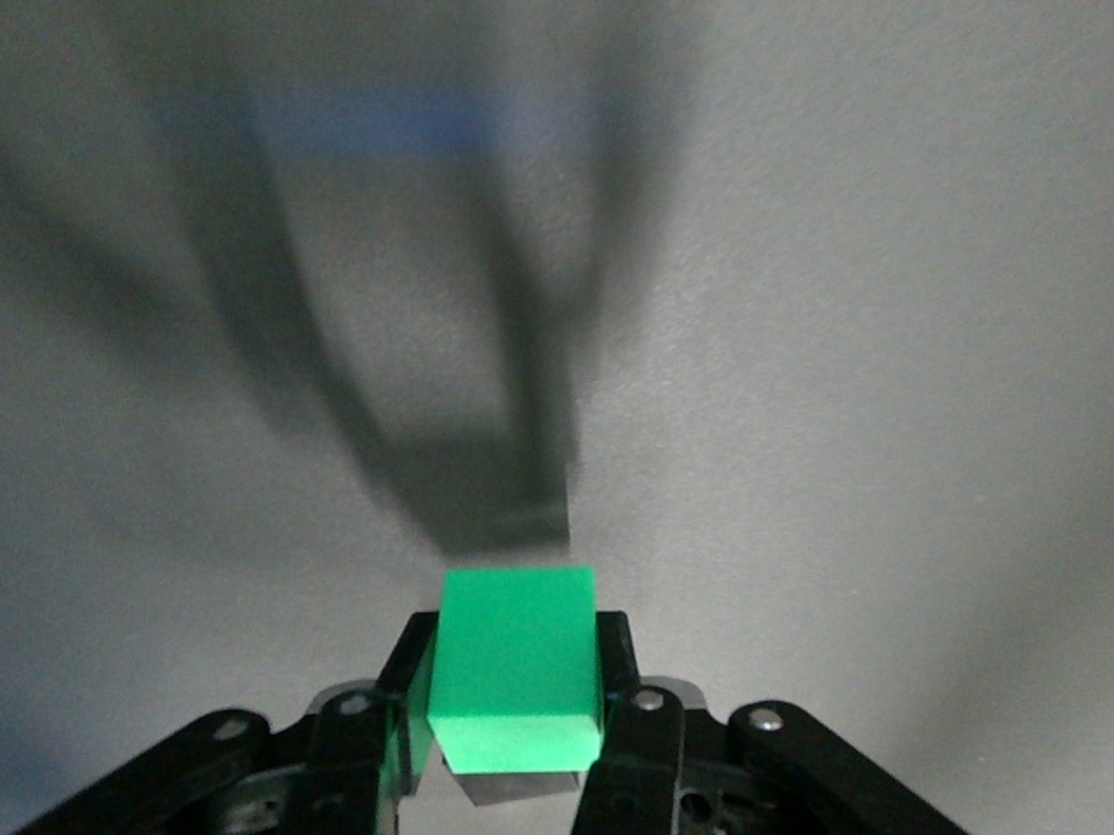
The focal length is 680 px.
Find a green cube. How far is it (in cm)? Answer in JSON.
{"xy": [516, 665], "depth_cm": 13.9}
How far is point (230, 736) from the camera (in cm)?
10.8
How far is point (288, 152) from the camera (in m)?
0.112
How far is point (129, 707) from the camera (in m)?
0.220
